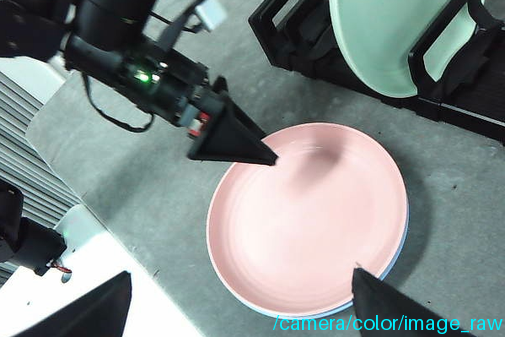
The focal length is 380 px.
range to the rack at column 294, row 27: 46.5 cm
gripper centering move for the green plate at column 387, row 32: 13.9 cm right / 8.1 cm up
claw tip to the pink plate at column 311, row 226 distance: 26.9 cm
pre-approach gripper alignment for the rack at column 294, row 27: 6.4 cm right / 8.9 cm up
